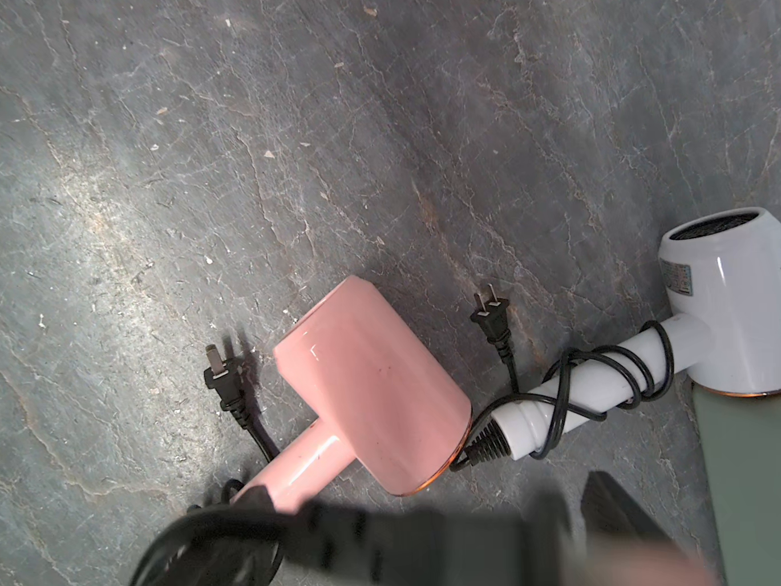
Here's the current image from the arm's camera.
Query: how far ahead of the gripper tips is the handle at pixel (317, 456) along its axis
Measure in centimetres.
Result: 10.6 centimetres.
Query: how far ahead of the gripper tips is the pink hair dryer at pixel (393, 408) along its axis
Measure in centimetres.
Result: 10.2 centimetres.
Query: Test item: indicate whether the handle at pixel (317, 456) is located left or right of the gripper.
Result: Left.
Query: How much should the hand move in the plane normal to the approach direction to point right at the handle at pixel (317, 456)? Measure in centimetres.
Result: Left by 6.5 centimetres and down by 9.8 centimetres.
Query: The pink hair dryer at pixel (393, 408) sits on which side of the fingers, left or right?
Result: Left.
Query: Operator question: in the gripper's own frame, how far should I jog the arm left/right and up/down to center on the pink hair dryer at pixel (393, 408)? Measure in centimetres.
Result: Left by 1.7 centimetres and down by 5.9 centimetres.
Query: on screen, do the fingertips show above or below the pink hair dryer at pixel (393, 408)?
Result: Below.
